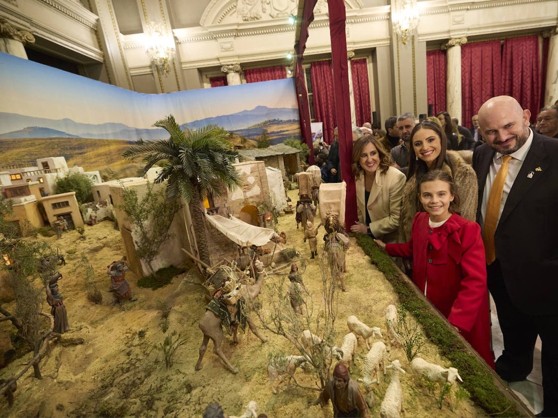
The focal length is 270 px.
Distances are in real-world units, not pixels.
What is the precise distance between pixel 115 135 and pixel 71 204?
12.9 feet

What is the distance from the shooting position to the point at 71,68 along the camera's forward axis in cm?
1312

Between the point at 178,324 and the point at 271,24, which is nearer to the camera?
the point at 178,324

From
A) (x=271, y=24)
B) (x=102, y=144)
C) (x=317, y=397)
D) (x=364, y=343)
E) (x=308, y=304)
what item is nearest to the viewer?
(x=317, y=397)

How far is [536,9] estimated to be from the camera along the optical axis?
14.6 metres

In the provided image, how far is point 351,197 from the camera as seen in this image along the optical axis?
5883 millimetres

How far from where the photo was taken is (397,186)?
4629mm

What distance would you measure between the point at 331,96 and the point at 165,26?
9.70 m

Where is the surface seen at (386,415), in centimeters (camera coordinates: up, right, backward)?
(-175, 91, -230)

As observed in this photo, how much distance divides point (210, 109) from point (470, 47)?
15280mm

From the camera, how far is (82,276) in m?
7.01

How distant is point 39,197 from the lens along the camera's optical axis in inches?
336

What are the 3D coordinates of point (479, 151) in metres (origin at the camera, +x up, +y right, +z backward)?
(0.73, 2.55, -3.46)

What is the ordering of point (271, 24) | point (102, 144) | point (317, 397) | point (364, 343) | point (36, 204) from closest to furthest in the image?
1. point (317, 397)
2. point (364, 343)
3. point (36, 204)
4. point (102, 144)
5. point (271, 24)

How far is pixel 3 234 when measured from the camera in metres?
5.04

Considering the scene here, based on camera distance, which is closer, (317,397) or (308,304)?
(317,397)

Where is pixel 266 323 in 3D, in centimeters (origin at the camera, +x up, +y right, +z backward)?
(-124, -13, -294)

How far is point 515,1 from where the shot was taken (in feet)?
47.7

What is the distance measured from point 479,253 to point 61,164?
11686 mm

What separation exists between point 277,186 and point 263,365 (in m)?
6.86

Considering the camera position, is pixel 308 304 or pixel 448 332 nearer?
pixel 448 332

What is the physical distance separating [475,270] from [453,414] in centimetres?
140

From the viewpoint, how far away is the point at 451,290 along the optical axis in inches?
131
